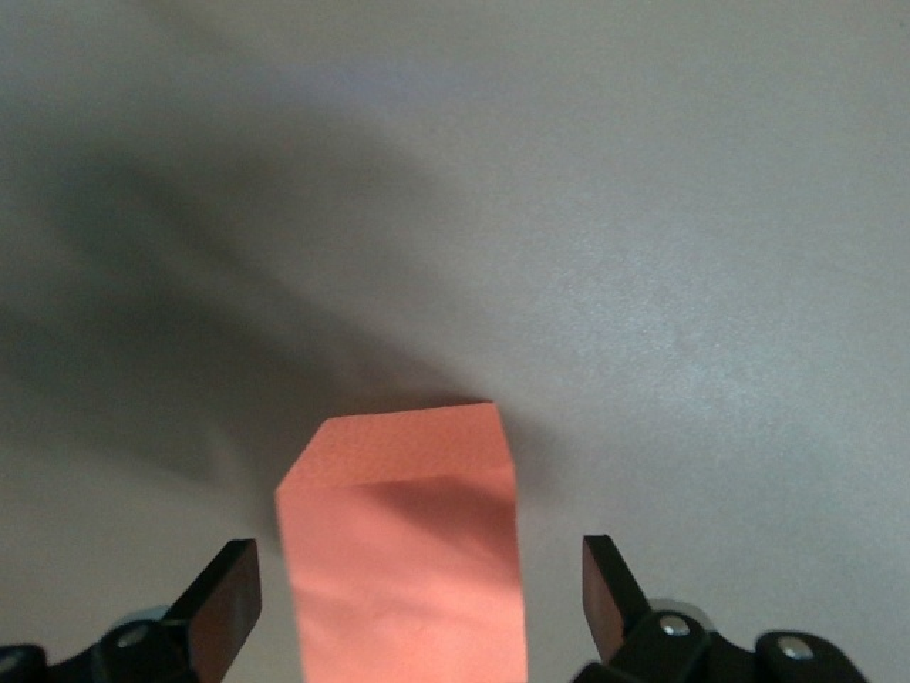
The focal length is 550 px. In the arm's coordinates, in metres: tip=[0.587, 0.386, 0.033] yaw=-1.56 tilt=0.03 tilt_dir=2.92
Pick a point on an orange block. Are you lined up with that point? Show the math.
Orange block: pixel (395, 501)
Going straight down, the gripper lands at: (422, 544)
Error right in the image ~ -0.005 m
Error up in the image ~ 0.025 m
Image right, in the arm's axes = (cos(yaw), sin(yaw)) = (cos(-1.56), sin(-1.56)) = (0.011, -1.000)
Image up, in the arm's axes = (-sin(yaw), cos(yaw)) = (1.000, 0.011)
Move = error right * image right + error up * image up = -0.005 * (0.011, -1.000) + 0.025 * (1.000, 0.011) = (0.025, 0.005) m
Target = tip + move = (0.587, 0.386) + (0.025, 0.005) = (0.612, 0.391) m
Length of the move = sqrt(0.025**2 + 0.005**2) = 0.025 m
Lined up (within 0.02 m)? 0.025 >= 0.02, so no
